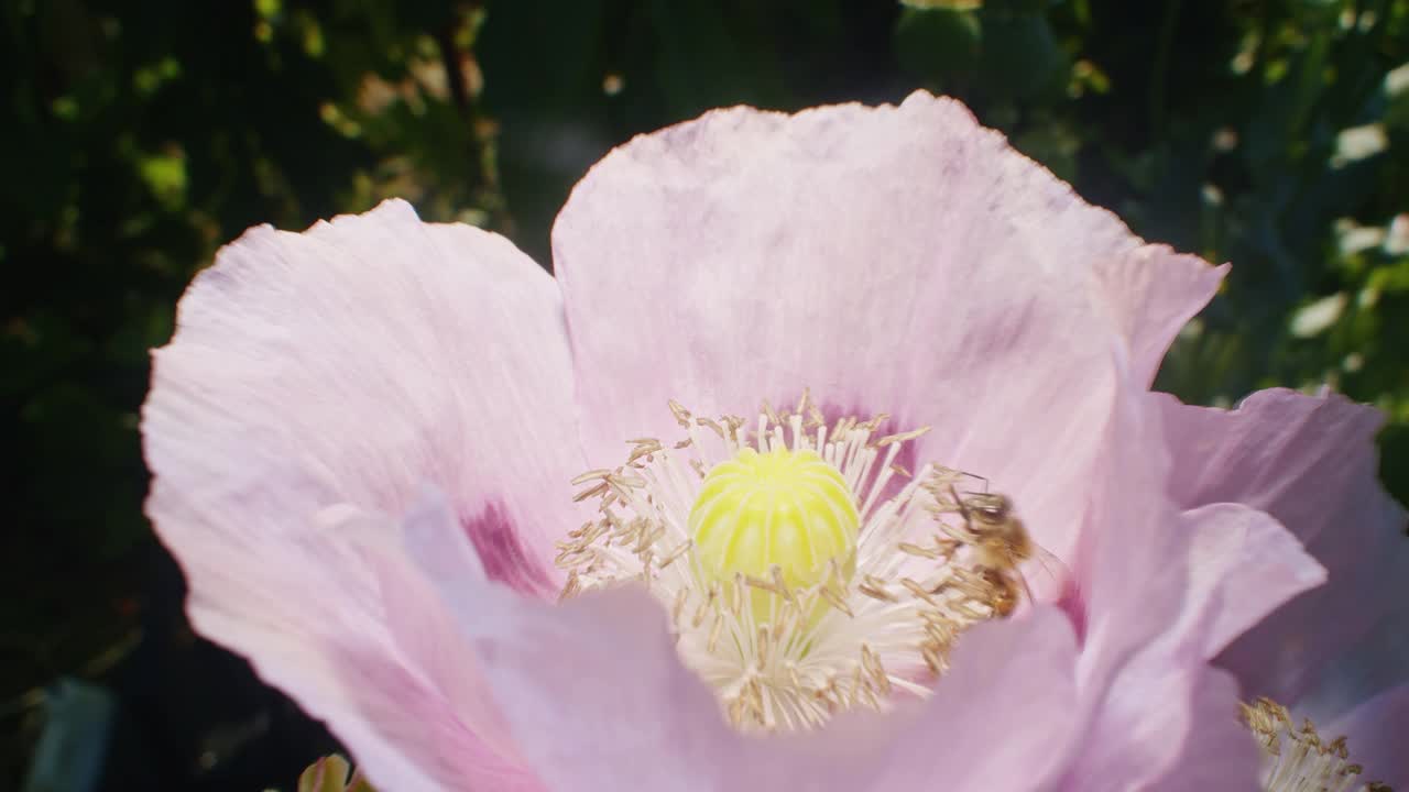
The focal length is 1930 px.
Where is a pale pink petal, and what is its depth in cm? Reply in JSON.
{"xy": [864, 290], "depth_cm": 17.6}
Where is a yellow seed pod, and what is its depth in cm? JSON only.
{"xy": [774, 517], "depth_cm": 16.8}
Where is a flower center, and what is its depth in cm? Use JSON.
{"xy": [801, 558], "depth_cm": 17.1}
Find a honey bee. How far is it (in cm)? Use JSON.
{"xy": [1004, 549], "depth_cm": 16.2}
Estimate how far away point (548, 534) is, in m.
0.177
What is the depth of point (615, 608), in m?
0.126
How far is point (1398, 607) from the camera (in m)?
0.162
